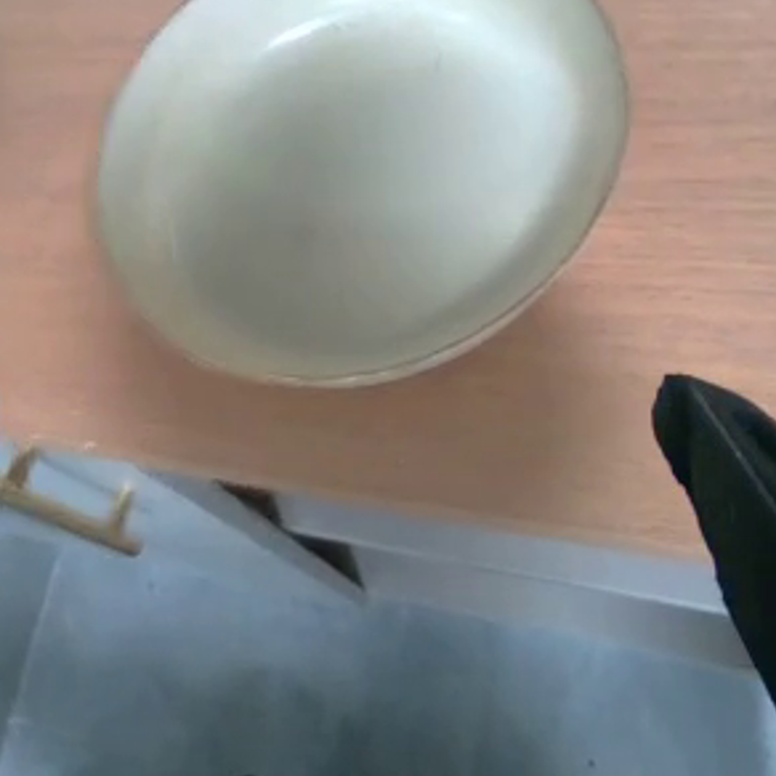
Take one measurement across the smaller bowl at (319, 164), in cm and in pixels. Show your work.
Actual size ≈ 15.5 cm
Opposite edges: (99, 164), (620, 164)
Size in the image = 620 - 99 = 521 px
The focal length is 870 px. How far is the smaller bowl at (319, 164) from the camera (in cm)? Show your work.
Depth = focal length · actual size / size in the image = 870 · 15.5 / 521 = 25.9 cm
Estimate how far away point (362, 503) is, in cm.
22.8
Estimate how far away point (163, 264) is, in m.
0.270
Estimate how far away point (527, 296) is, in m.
0.224
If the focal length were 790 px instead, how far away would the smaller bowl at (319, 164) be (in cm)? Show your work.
Depth = focal length · actual size / size in the image = 790 · 15.5 / 521 = 23.5 cm
